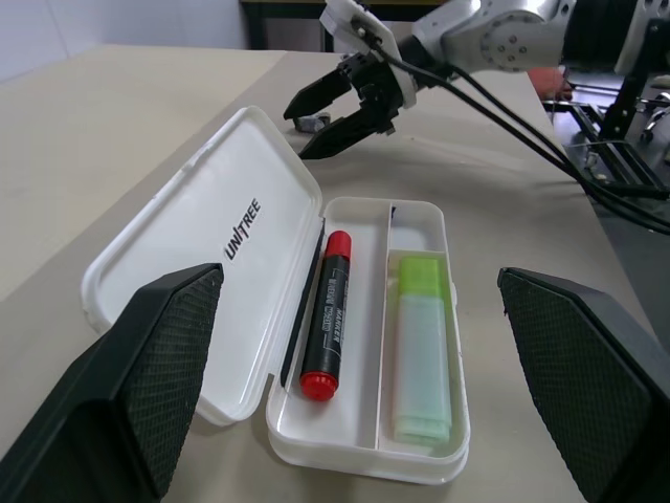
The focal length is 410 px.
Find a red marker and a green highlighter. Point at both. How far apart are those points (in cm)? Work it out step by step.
Red marker: pixel (324, 316), depth ≈ 20.9 cm
Green highlighter: pixel (423, 346), depth ≈ 19.9 cm
Gap in the image plane ≈ 5.0 cm
Depth gap = 20.9 - 19.9 = 1.0 cm
Straight-line distance = √(gap in the image plane² + depth gap²) = √(5.0² + 1.0²) = 5.1 cm
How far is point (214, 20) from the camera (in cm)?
96.9
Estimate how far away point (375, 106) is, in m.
0.343
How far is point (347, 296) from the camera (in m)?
0.232
